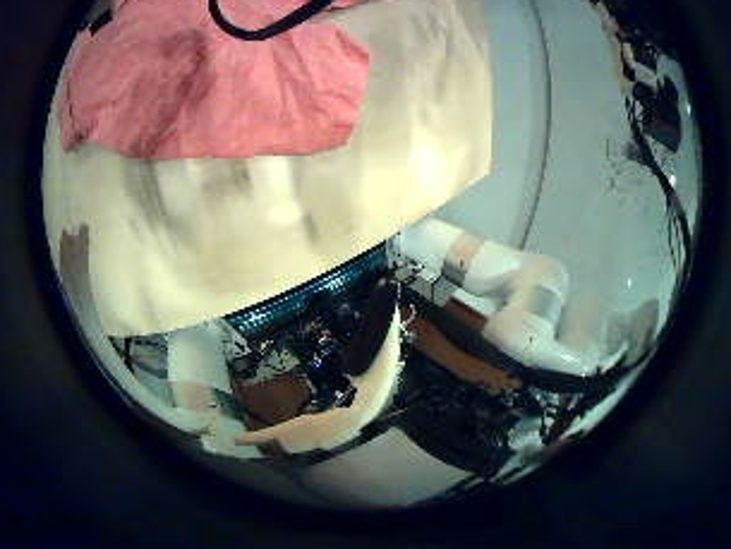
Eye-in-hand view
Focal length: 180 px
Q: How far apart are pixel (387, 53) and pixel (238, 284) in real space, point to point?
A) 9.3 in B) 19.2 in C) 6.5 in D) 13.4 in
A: D
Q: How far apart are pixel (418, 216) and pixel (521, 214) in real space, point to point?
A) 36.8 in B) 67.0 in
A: A
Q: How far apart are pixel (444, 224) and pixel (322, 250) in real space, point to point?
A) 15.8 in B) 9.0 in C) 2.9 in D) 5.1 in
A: B
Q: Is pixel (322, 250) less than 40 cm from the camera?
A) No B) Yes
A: B
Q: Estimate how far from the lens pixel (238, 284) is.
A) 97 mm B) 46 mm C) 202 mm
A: C
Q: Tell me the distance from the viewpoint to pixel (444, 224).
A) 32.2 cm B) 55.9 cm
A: A
